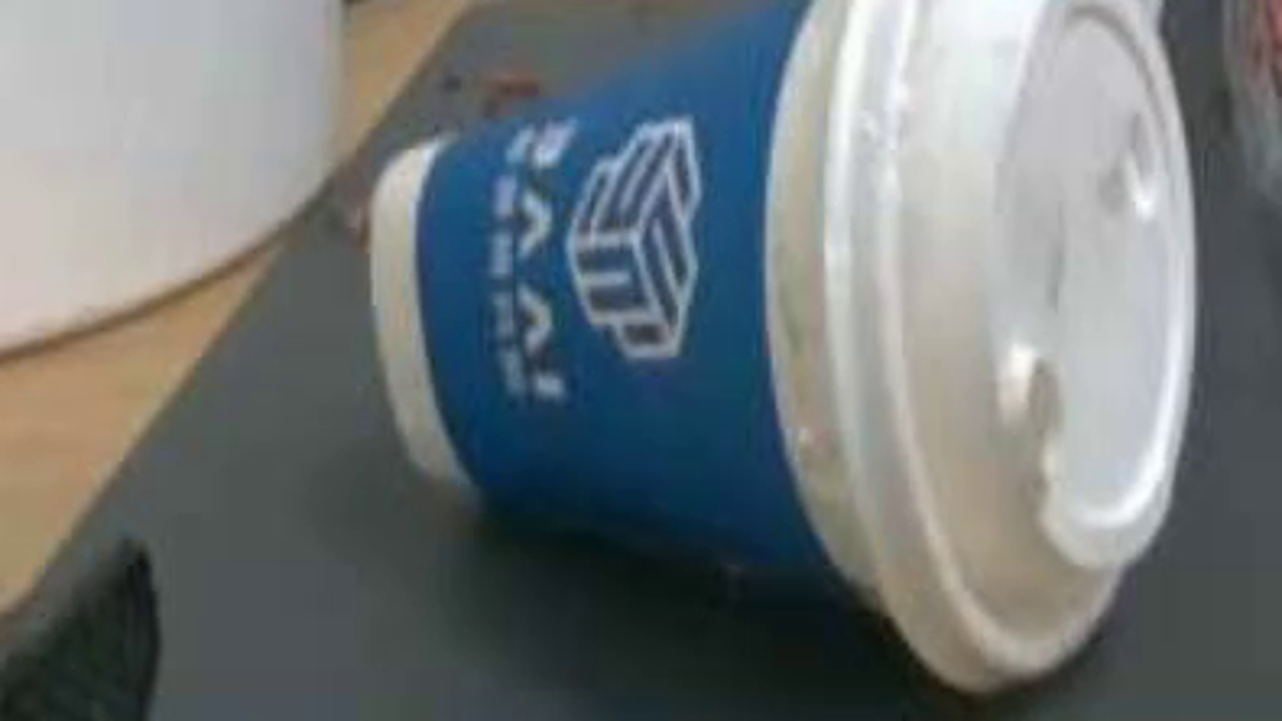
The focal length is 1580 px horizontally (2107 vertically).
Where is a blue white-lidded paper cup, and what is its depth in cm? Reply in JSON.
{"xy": [825, 306], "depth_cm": 20.0}
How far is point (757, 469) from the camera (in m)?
0.223
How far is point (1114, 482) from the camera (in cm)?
22.9
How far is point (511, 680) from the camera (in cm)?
25.9
